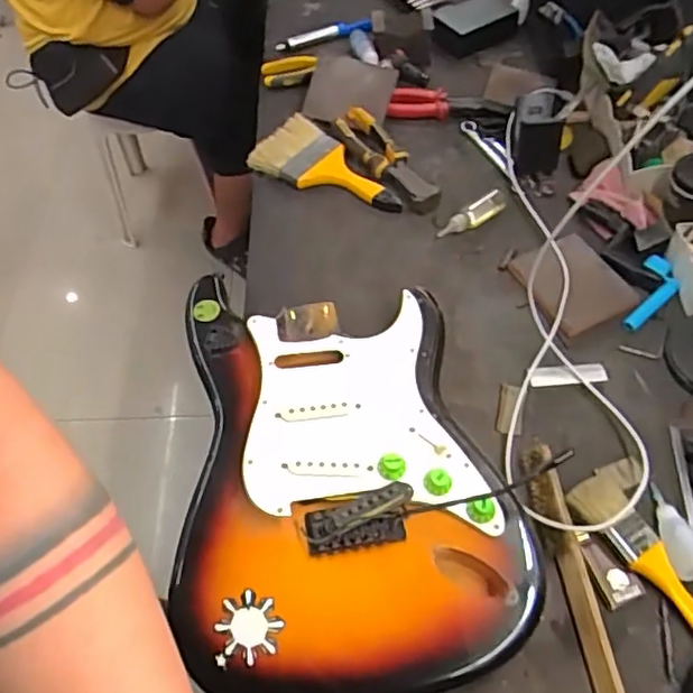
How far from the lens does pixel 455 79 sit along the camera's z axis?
100.4cm

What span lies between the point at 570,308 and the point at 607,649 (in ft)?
1.159

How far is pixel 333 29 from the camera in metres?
1.076

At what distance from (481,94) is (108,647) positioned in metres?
0.882

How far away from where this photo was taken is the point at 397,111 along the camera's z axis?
95.8cm

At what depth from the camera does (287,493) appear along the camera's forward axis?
0.557 meters

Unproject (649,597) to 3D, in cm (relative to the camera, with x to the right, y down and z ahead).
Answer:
(26.0, 21.4, 55.0)

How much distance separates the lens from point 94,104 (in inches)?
55.26

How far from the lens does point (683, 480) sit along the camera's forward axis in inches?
23.82

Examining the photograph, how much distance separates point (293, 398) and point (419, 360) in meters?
0.136

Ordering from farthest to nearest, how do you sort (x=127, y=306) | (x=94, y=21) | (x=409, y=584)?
(x=127, y=306), (x=94, y=21), (x=409, y=584)

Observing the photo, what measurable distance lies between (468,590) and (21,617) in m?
0.359

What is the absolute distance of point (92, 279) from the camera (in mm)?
2282

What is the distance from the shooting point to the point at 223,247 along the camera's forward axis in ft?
5.665

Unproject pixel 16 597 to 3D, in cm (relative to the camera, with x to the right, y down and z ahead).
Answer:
(-14.5, 11.0, 28.2)

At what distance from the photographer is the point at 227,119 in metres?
1.361

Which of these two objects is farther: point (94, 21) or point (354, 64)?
point (94, 21)

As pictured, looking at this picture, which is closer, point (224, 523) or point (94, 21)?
point (224, 523)

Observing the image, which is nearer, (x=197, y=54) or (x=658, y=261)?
(x=658, y=261)

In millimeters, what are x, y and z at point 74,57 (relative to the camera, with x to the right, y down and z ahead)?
(-560, -595, 1323)

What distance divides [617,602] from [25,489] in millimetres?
483

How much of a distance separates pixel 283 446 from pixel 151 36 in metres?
1.112

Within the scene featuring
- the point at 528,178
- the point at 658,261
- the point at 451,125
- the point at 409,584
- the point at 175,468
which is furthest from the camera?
the point at 175,468
